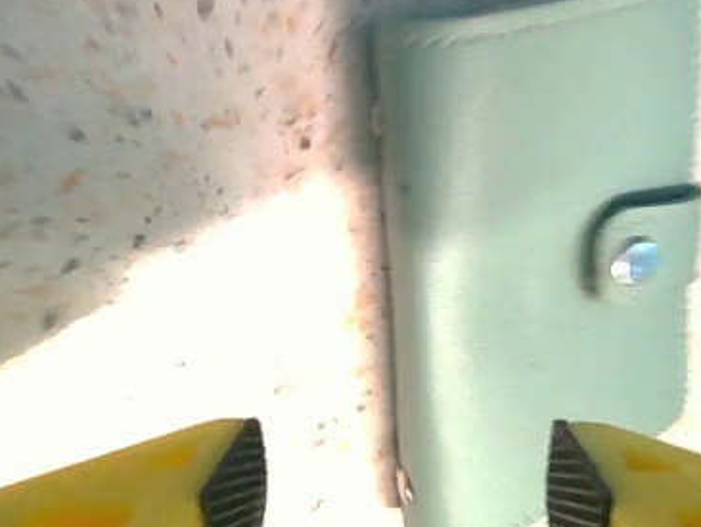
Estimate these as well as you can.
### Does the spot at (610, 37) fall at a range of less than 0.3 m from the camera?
Yes

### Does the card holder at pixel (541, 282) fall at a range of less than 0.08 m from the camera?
No

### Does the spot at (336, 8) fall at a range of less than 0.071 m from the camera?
No

